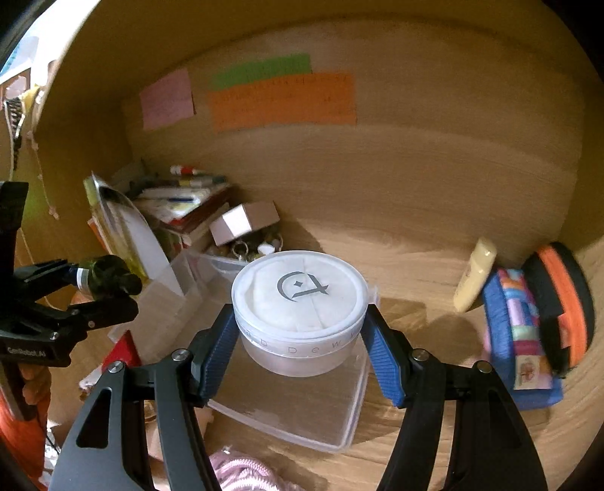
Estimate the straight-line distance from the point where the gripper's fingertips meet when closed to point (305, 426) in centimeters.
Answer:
13.8

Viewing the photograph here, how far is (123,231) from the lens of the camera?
316 millimetres

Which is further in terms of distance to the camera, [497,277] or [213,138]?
[213,138]

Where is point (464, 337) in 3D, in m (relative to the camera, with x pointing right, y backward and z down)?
(0.208, -0.223, 0.108)

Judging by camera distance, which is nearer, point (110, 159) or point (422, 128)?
point (422, 128)

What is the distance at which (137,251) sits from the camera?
1.113ft

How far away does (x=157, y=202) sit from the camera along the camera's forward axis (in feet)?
0.926

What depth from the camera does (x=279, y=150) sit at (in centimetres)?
28.1

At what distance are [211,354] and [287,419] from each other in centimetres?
16.6

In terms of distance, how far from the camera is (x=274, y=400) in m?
0.201

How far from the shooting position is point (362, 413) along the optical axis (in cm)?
18.1

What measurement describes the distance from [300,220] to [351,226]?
74 millimetres

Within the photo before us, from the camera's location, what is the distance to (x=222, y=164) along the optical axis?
0.323 metres

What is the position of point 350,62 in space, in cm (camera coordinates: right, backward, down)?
(5.6, -18.5, -20.2)

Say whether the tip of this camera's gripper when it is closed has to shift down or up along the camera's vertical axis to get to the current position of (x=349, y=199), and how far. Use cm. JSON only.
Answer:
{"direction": "up", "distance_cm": 10.3}

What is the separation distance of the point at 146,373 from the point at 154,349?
0.234 meters

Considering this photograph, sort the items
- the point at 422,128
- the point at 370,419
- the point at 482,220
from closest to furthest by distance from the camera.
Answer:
the point at 370,419 → the point at 422,128 → the point at 482,220

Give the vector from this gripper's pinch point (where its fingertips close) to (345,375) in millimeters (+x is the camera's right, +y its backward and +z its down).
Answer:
(49, -88, 94)

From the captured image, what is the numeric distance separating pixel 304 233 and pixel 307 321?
0.850 feet

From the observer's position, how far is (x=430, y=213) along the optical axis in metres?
0.252

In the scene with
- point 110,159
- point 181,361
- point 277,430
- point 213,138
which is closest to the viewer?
point 181,361

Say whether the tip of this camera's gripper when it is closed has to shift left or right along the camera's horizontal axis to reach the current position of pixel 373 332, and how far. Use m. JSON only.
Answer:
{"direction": "right", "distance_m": 0.031}

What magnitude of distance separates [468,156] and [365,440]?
310mm

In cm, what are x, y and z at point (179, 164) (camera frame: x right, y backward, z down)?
(-20.9, -35.2, -15.3)

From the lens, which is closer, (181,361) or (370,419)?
(181,361)

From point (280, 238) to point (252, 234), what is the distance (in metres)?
0.041

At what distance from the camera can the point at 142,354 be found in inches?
8.72
